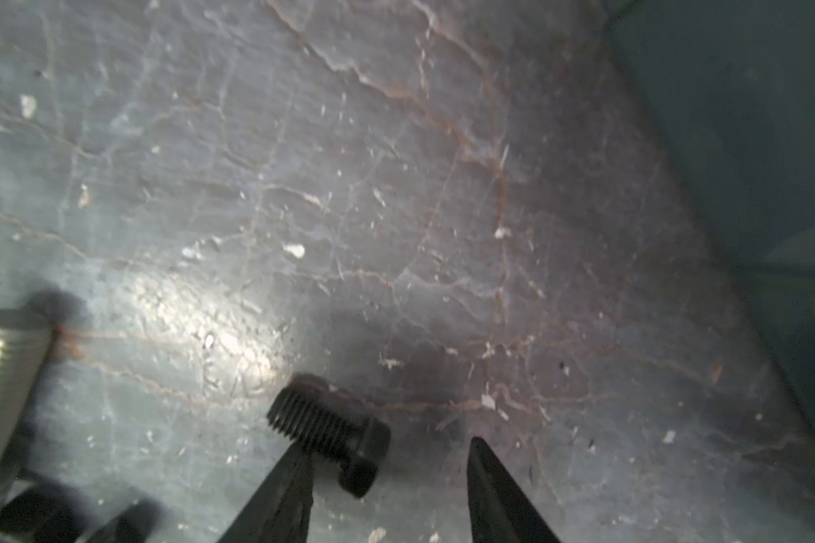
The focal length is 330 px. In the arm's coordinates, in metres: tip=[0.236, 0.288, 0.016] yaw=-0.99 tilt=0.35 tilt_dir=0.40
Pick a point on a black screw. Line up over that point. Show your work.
Black screw: pixel (331, 435)
Going straight down, the gripper lands at: (385, 449)
Gap right in the image ≈ -0.016 m
Gap up in the image ≈ 0.013 m
Image right, in the arm's axes = (cos(yaw), sin(yaw)) = (cos(-0.99), sin(-0.99)) = (0.549, -0.836)
Image up, in the arm's axes = (-sin(yaw), cos(yaw)) = (0.836, 0.549)
Move = gap right × image right + gap up × image up = -0.016 × (0.549, -0.836) + 0.013 × (0.836, 0.549) = (0.002, 0.021) m
New position = tip + move = (0.236, 0.288) + (0.002, 0.021) = (0.238, 0.309) m
Distance to move = √(0.002² + 0.021²) = 0.021 m
Lined up already (within 0.02 m)? 0.021 ≥ 0.02, so no
